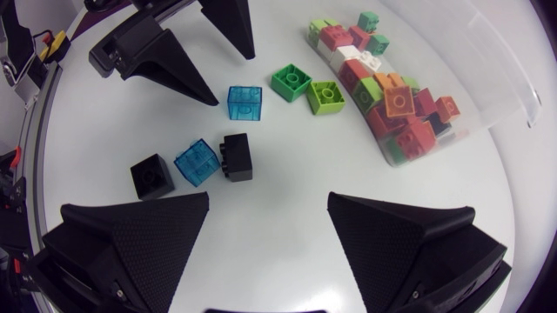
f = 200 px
Input: Hey, how wide's the blue brick seen at x=245, y=103? Tell me briefly.
Output: The blue brick seen at x=245, y=103 is roughly 3.1 cm across.
Input: What's the camera depth reading for the blue brick seen at x=245, y=103? Tell me briefly.
Output: Looking through the camera, the blue brick seen at x=245, y=103 is about 17.9 cm away.
